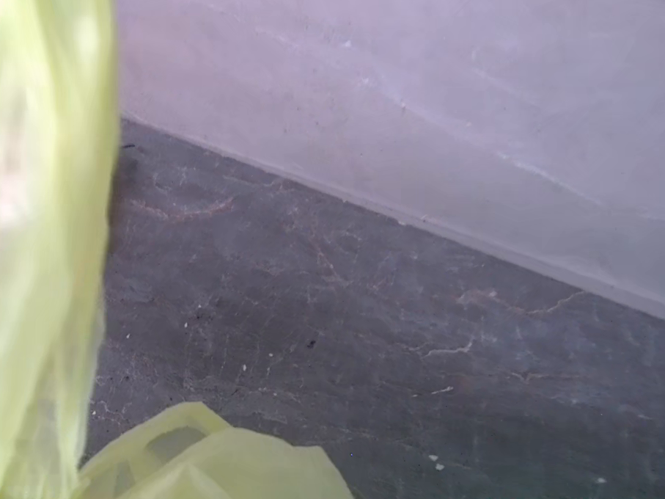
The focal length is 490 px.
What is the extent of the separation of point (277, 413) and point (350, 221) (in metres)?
0.22

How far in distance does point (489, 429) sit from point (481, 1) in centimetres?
30.1

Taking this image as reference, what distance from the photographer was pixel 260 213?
1.816 ft

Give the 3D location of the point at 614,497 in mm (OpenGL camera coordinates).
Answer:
(189, -165, -399)

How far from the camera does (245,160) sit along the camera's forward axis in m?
0.62

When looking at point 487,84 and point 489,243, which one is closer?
point 487,84

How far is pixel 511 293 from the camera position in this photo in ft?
1.66

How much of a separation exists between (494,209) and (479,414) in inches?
7.60

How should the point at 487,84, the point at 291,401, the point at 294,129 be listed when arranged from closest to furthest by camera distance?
the point at 291,401
the point at 487,84
the point at 294,129

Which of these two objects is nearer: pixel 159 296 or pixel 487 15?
pixel 487 15

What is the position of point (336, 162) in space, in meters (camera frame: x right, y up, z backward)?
(-0.003, 0.086, -0.579)

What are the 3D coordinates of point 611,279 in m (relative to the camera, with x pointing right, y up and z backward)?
(0.235, -0.031, -0.531)

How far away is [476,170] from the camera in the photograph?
51.9 centimetres

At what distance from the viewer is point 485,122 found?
0.49 m

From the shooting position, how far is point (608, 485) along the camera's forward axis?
40.4 cm

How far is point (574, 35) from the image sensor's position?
43.0 centimetres

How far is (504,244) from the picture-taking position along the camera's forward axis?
551 millimetres

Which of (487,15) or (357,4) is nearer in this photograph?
(487,15)

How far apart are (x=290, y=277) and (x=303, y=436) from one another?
156 millimetres

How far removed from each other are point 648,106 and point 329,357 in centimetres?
27.8

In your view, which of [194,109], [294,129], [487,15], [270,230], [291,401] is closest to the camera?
[291,401]

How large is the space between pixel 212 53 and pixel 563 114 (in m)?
0.34

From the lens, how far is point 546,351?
18.50 inches
